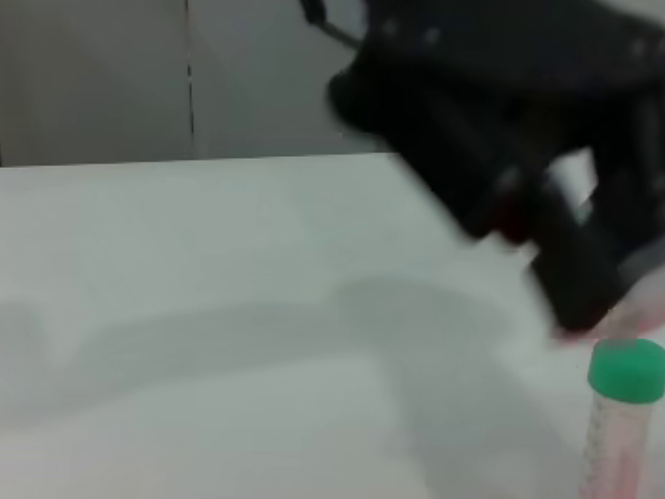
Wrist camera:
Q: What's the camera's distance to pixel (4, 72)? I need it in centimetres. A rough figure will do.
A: about 185 cm
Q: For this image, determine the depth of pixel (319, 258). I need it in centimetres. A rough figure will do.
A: about 73 cm
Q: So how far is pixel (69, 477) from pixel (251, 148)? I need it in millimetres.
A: about 1435 mm
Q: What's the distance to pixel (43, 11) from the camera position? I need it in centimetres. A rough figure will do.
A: about 181 cm
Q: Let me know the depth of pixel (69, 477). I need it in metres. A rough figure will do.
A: about 0.52 m
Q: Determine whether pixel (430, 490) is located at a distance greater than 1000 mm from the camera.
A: no
